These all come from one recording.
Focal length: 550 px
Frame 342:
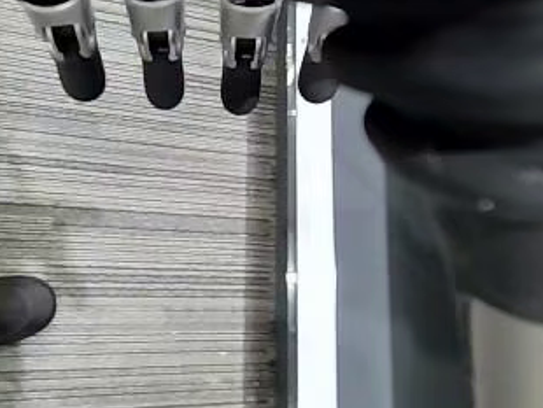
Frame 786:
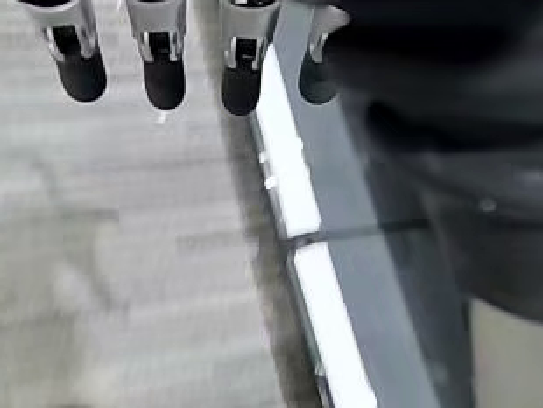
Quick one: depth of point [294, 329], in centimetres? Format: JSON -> {"estimate_cm": 71.9}
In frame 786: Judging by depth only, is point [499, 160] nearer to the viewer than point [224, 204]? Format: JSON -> {"estimate": true}
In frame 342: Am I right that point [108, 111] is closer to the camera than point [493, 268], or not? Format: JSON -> {"estimate": false}
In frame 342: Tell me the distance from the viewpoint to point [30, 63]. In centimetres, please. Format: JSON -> {"estimate_cm": 61.7}
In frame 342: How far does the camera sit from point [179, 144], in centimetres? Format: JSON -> {"estimate_cm": 68.6}
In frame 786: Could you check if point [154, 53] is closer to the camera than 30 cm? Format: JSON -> {"estimate": true}
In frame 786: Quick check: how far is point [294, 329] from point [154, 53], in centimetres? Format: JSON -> {"estimate_cm": 60.5}
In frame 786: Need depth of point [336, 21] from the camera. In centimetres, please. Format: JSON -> {"estimate_cm": 7.7}
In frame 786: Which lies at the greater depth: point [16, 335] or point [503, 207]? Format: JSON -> {"estimate": "point [16, 335]"}
